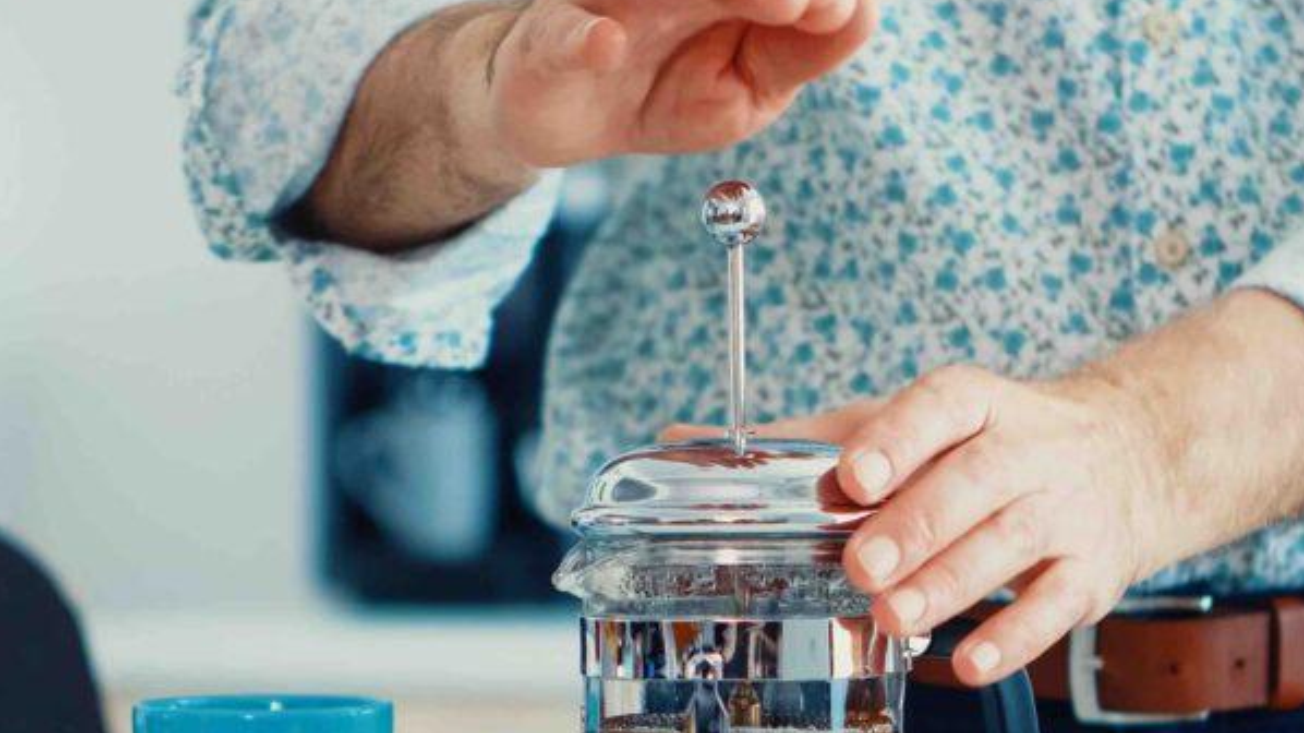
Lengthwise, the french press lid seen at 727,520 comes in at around 13 cm.
